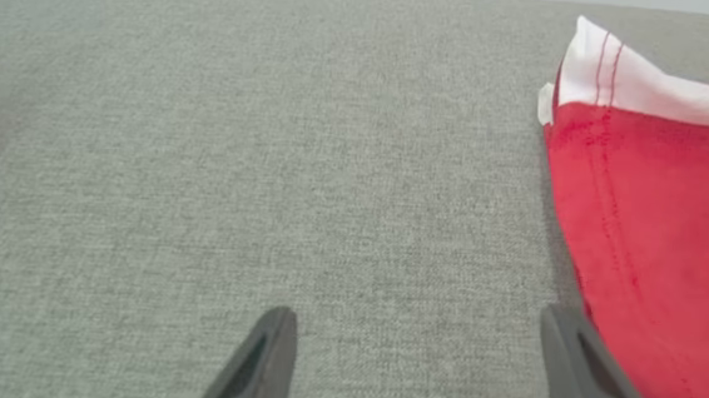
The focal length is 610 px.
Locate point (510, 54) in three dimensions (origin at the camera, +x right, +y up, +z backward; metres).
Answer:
(0.073, 0.065, -0.287)

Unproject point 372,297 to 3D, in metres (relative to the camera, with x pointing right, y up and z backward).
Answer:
(0.005, -0.027, -0.163)

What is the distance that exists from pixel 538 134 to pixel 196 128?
0.123 m

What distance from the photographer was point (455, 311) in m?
0.159

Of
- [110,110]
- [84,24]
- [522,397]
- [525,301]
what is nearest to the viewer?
[522,397]

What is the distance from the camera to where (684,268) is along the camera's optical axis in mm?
166

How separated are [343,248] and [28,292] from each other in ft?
0.281

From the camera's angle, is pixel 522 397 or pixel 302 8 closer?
pixel 522 397

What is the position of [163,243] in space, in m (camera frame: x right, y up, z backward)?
(-0.054, -0.013, -0.181)

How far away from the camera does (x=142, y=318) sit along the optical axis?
16.0 cm

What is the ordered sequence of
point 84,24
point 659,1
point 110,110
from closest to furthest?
point 110,110, point 84,24, point 659,1

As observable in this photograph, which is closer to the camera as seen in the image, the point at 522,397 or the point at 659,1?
the point at 522,397

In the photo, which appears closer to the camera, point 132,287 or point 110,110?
point 132,287

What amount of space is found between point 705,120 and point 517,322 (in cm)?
11.0

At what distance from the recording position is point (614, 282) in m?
0.165

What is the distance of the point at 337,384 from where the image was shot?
0.142 m

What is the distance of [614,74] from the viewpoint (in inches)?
8.25

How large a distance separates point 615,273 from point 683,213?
0.037m

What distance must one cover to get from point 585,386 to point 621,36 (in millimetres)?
273

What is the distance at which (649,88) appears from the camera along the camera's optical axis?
208 mm

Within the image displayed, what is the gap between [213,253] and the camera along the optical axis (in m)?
0.177

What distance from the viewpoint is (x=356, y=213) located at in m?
0.190

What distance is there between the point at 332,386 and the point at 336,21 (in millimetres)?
215
